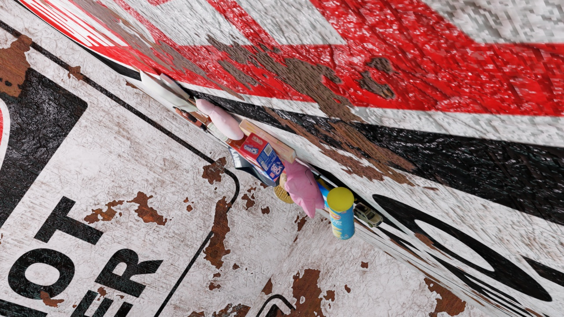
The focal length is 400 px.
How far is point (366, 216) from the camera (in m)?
1.116
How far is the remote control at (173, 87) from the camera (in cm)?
121.0
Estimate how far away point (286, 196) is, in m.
1.359
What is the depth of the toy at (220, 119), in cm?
111.3
